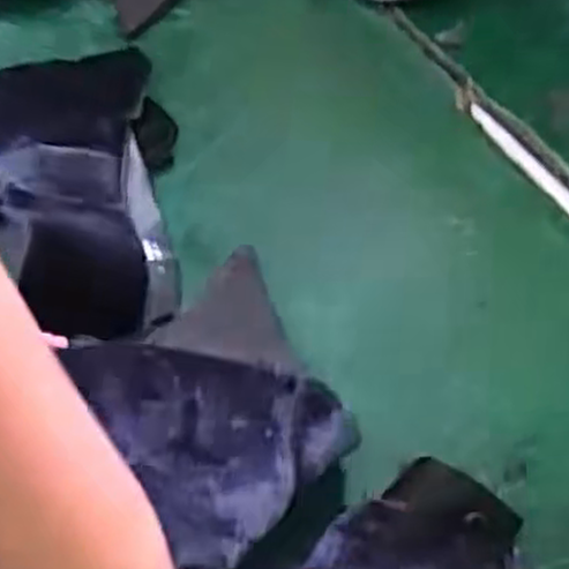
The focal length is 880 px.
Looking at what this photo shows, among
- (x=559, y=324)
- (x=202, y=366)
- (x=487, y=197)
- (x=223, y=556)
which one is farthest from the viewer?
(x=487, y=197)

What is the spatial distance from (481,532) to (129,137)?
18.35 inches

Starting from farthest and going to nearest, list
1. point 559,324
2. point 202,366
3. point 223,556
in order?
point 559,324 → point 202,366 → point 223,556

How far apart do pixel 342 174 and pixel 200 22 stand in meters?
0.267

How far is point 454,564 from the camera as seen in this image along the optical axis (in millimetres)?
514

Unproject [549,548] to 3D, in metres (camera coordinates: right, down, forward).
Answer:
(0.172, 0.171, 0.559)

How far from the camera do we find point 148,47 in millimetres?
909

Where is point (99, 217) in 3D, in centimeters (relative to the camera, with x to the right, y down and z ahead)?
(-14.5, -5.3, 70.7)

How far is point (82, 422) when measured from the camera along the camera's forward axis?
1.023ft

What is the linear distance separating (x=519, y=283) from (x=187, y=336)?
26.7 centimetres

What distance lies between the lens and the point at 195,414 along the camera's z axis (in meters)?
0.558

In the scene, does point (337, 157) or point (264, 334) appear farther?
point (337, 157)

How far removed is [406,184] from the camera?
0.789m

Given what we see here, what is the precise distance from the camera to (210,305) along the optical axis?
2.230 ft

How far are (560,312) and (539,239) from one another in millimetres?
86

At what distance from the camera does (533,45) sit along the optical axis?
96.1 centimetres

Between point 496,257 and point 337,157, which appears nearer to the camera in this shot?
point 496,257

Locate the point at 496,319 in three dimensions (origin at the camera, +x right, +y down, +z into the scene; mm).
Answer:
(166, 27, 678)

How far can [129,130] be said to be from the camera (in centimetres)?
80.1

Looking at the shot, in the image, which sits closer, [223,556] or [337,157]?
[223,556]

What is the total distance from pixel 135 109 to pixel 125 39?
0.441ft

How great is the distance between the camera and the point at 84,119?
828 mm

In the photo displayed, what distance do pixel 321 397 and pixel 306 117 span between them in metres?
0.379
